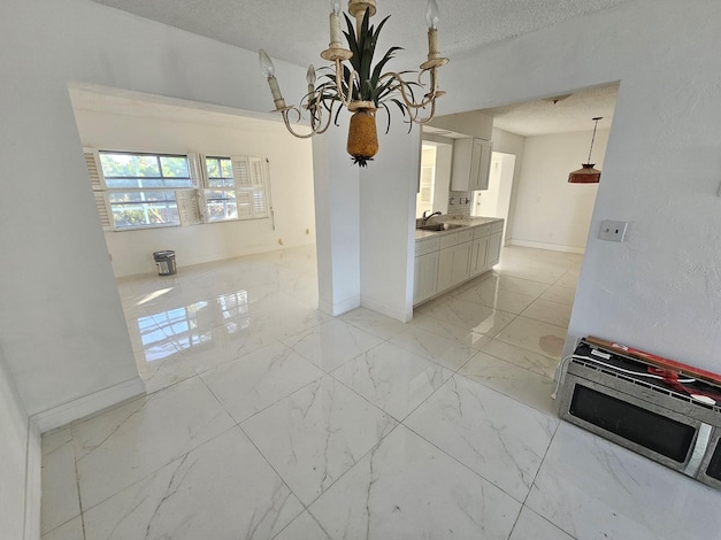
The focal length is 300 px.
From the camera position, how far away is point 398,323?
324cm

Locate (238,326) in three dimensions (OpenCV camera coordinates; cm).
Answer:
(-128, 60, 318)

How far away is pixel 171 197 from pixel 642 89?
19.9ft

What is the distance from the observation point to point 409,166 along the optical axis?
2.81 metres

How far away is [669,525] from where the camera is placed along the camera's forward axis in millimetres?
1324

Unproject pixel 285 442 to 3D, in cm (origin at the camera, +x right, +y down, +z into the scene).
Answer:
(-44, 101, 177)

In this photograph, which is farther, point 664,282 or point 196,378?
point 196,378

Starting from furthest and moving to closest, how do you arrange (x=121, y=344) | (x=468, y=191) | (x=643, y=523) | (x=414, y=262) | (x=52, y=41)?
(x=468, y=191)
(x=414, y=262)
(x=121, y=344)
(x=52, y=41)
(x=643, y=523)

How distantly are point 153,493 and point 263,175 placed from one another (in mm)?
5720

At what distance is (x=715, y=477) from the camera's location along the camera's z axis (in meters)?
1.48

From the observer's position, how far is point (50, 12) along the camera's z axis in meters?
1.58

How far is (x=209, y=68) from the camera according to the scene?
84.4 inches

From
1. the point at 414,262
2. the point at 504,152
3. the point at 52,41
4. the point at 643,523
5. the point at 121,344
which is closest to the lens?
the point at 643,523

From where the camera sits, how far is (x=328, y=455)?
168 cm

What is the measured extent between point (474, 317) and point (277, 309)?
89.3 inches

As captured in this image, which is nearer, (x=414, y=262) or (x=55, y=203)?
(x=55, y=203)

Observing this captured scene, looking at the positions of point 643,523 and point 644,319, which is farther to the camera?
point 644,319

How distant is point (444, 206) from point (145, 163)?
489 cm

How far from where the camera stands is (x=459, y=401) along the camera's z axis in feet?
6.83

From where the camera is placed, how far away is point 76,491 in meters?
1.51

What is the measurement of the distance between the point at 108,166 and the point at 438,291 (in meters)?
5.24

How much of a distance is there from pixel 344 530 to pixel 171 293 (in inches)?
155

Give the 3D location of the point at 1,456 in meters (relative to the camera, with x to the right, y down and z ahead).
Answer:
(-1.44, 0.75, 1.22)
